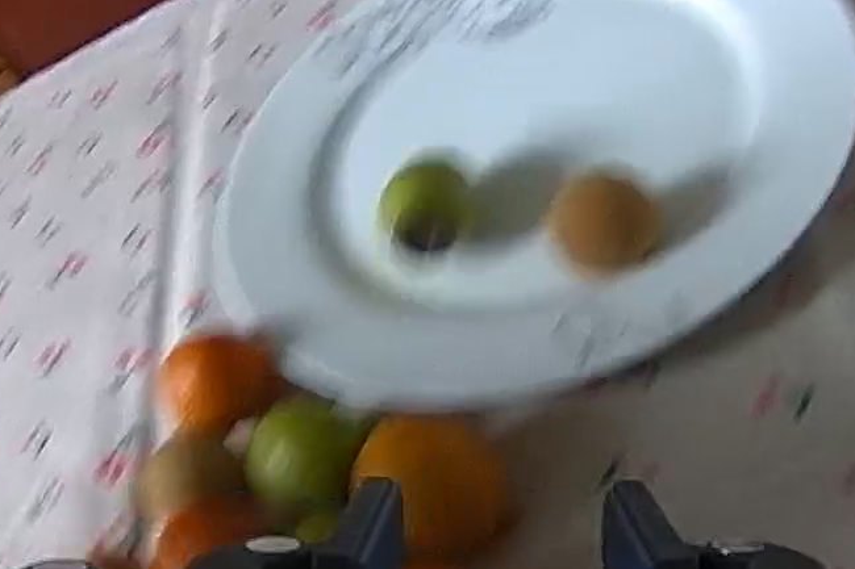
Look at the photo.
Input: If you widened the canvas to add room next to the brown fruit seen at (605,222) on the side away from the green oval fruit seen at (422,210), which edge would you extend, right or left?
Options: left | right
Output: right
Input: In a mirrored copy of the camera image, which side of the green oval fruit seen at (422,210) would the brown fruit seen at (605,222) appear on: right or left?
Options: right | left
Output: left
